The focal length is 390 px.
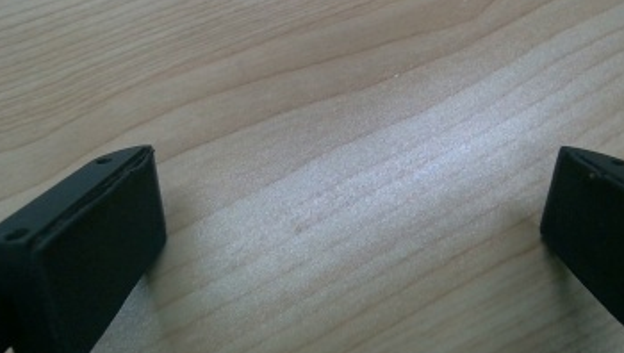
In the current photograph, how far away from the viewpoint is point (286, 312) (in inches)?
3.61

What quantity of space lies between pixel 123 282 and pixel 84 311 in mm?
10

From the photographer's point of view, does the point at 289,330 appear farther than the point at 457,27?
No

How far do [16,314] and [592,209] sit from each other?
0.10 meters

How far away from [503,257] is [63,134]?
0.402 feet

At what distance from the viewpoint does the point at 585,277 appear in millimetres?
75

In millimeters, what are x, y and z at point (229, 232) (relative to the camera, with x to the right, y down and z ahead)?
(-21, 14, 99)

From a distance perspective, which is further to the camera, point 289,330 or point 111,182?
point 289,330

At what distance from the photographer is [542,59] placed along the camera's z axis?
11.4 cm

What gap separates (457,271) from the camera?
0.09m

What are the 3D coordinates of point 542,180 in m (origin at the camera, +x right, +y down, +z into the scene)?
(0.062, 0.001, 0.101)

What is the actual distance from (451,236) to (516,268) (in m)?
0.02

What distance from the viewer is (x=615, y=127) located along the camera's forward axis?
0.10 meters

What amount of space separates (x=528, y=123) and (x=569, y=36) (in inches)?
1.46

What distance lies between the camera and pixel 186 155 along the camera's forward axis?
0.351 feet

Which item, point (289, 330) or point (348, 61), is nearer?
point (289, 330)

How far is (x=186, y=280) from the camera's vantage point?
9.5cm

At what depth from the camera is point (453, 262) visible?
9.4 centimetres

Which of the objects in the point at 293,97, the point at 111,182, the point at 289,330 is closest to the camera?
the point at 111,182

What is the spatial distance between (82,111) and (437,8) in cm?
11.3

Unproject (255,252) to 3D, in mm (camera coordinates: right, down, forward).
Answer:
(-14, 19, 97)

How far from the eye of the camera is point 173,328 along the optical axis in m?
0.09

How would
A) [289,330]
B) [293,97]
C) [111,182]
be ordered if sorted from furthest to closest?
1. [293,97]
2. [289,330]
3. [111,182]
